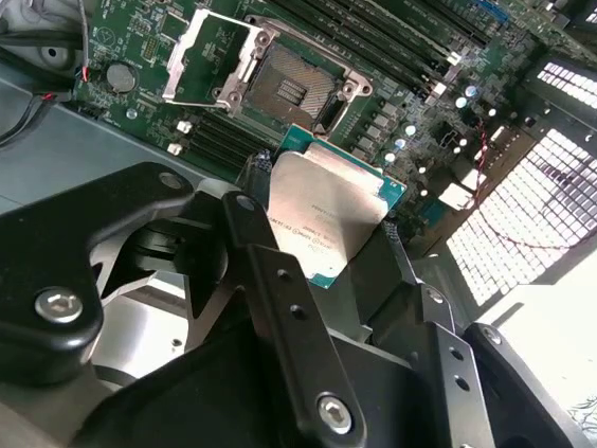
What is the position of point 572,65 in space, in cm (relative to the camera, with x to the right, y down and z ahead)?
(17.5, -10.2, 27.2)

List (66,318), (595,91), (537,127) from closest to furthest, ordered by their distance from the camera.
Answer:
1. (66,318)
2. (595,91)
3. (537,127)

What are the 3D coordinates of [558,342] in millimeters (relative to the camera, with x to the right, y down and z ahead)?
(165, 75, 266)

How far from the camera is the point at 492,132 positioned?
32.4cm

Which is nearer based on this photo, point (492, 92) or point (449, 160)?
point (492, 92)

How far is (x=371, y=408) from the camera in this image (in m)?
0.08

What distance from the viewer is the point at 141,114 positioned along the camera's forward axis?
320 mm

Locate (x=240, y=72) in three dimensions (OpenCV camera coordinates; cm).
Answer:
(-4.1, -10.7, 29.6)

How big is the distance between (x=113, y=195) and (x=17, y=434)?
0.05m

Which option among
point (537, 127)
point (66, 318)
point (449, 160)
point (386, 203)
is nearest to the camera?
point (66, 318)

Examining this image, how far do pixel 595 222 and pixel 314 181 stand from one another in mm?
180

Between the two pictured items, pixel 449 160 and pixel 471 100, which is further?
pixel 449 160

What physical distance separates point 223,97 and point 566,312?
26.1cm

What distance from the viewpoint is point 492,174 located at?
12.81 inches

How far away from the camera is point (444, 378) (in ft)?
0.28

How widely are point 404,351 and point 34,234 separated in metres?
0.09

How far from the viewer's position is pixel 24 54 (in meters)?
0.31

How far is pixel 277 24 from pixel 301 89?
0.153ft

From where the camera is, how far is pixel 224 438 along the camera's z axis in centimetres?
5.9

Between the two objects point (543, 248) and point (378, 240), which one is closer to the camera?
point (378, 240)

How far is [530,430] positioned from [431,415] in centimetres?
3.5

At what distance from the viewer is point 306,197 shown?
0.487ft

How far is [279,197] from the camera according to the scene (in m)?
0.15
